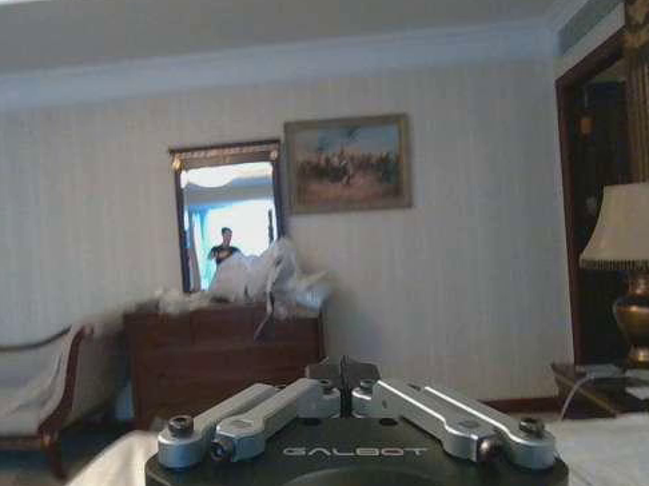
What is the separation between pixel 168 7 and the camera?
279.1 cm

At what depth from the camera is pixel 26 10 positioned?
8.739 feet

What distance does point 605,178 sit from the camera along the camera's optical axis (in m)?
3.13

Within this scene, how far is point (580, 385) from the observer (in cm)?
194.8

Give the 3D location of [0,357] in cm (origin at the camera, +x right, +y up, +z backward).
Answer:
(-220.5, -77.8, -347.0)

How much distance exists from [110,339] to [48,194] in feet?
3.91

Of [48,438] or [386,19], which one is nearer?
[48,438]

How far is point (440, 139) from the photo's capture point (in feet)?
11.25

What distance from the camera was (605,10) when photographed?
8.876 ft

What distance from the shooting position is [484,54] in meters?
3.42

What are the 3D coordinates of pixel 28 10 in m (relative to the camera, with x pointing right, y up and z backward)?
(-1.531, 1.207, -2.667)

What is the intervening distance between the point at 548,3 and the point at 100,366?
343.2 cm

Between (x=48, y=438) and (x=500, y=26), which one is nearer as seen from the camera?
(x=48, y=438)

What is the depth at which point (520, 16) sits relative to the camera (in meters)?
3.31

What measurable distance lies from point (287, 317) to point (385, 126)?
141.5 cm

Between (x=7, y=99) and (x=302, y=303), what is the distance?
2.53m

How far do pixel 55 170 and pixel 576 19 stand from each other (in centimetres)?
341.9

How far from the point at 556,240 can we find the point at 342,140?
1.52 meters

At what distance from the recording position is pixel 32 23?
110.40 inches

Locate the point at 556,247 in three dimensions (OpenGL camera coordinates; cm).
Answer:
(148.6, -3.1, -338.8)

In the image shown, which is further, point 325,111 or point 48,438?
point 325,111
